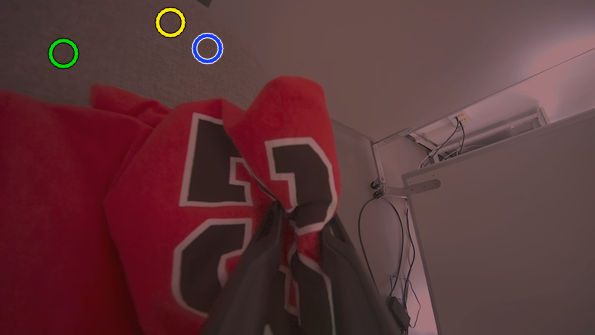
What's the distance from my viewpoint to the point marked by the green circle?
143 millimetres
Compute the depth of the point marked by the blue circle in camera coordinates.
244 millimetres
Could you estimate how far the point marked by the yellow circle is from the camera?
219 millimetres
